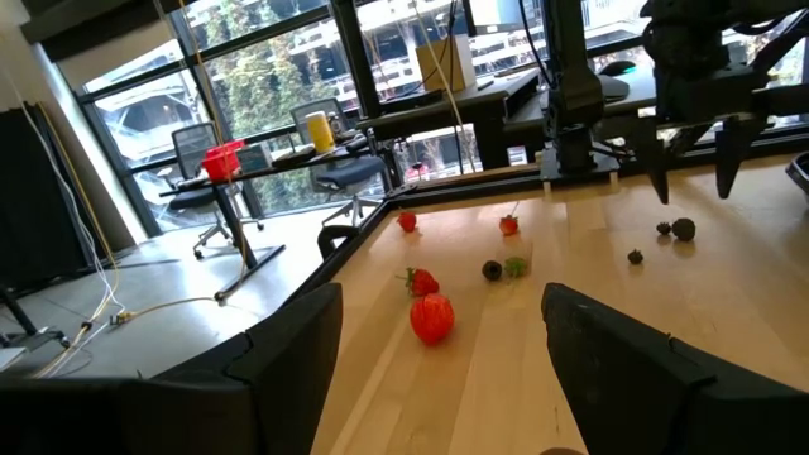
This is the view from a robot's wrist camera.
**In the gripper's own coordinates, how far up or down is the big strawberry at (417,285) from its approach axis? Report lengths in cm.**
17.4 down

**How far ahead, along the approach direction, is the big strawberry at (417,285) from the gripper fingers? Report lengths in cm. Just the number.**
34.8

